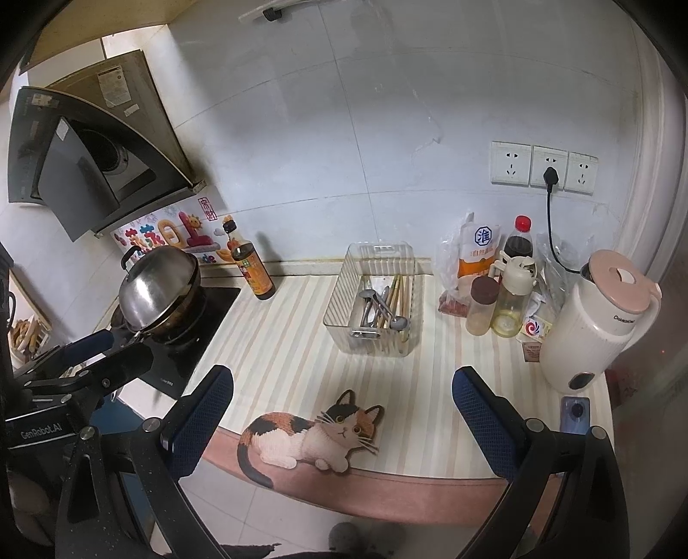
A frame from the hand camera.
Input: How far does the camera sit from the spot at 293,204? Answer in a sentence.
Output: The image puts the spot at 293,204 at a depth of 24.2 inches.
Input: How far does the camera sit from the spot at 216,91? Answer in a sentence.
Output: The image puts the spot at 216,91 at a depth of 16.1 inches.
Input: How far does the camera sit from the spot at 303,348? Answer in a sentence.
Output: The image puts the spot at 303,348 at a depth of 23.3 inches.
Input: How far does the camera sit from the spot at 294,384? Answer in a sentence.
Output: The image puts the spot at 294,384 at a depth of 20.9 inches.
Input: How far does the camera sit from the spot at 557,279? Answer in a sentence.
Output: The image puts the spot at 557,279 at a depth of 17.2 inches.
